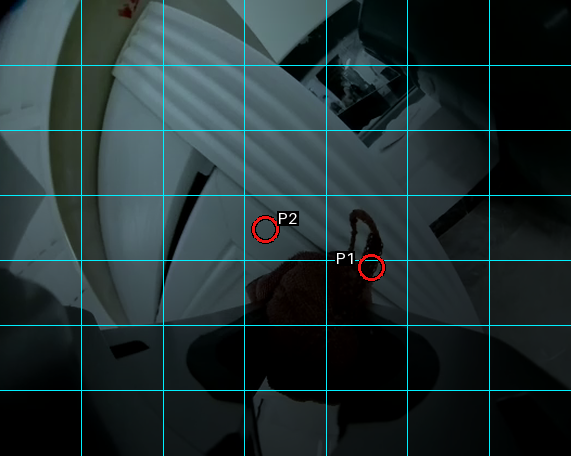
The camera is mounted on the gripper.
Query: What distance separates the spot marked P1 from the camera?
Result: 6.7 centimeters
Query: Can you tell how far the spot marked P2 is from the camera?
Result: 9.0 centimeters
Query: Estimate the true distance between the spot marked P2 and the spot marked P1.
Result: 5.7 centimeters
